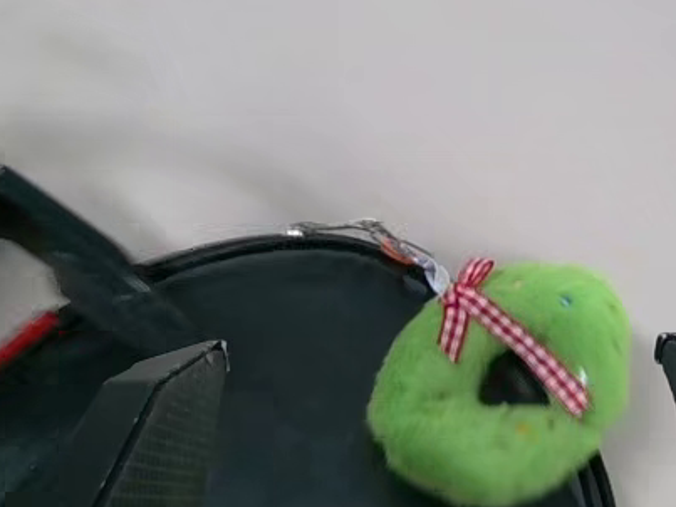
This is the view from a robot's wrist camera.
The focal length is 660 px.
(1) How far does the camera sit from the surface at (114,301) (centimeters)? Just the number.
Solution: 18.6
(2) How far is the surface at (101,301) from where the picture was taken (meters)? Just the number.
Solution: 0.186
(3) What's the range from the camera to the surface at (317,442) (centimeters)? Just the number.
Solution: 18.2
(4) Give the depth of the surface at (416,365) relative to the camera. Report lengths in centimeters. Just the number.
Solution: 17.3
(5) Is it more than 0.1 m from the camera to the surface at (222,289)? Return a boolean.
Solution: true
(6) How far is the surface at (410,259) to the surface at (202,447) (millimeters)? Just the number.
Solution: 125
